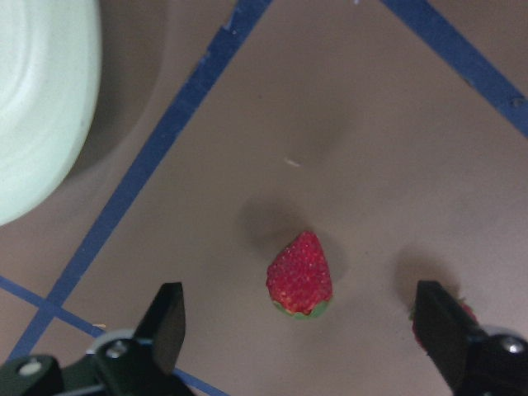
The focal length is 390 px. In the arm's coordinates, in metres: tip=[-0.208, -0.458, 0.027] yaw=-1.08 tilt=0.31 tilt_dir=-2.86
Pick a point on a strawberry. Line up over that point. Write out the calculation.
Strawberry: at (299, 282)
Going straight down, the gripper lands at: (298, 272)
Error right in the picture ≈ 0.001 m
Error up in the picture ≈ -0.003 m
Picture right, in the arm's axes = (cos(yaw), sin(yaw)) = (cos(-1.08), sin(-1.08)) = (0.471, -0.882)
Picture up, in the arm's axes = (-sin(yaw), cos(yaw)) = (0.882, 0.471)
Move = error right × picture right + error up × picture up = 0.001 × (0.471, -0.882) + (-0.003) × (0.882, 0.471) = (-0.002, -0.002) m
New position = tip + move = (-0.208, -0.458) + (-0.002, -0.002) = (-0.210, -0.460) m
Distance to move = √((-0.002)² + (-0.002)²) = 0.003 m
Lined up before moving (within 0.02 m)? 0.003 < 0.02, so yes
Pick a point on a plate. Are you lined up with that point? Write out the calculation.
Plate: at (50, 37)
Going straight down, the gripper lands at: (298, 272)
Error right in the picture ≈ -0.089 m
Error up in the picture ≈ 0.097 m
Picture right, in the arm's axes = (cos(yaw), sin(yaw)) = (cos(-1.08), sin(-1.08)) = (0.471, -0.882)
Picture up, in the arm's axes = (-sin(yaw), cos(yaw)) = (0.882, 0.471)
Move = error right × picture right + error up × picture up = -0.089 × (0.471, -0.882) + 0.097 × (0.882, 0.471) = (0.044, 0.124) m
New position = tip + move = (-0.208, -0.458) + (0.044, 0.124) = (-0.164, -0.334) m
Distance to move = √(0.044² + 0.124²) = 0.132 m
Lined up (within 0.02 m)? 0.132 ≥ 0.02, so no
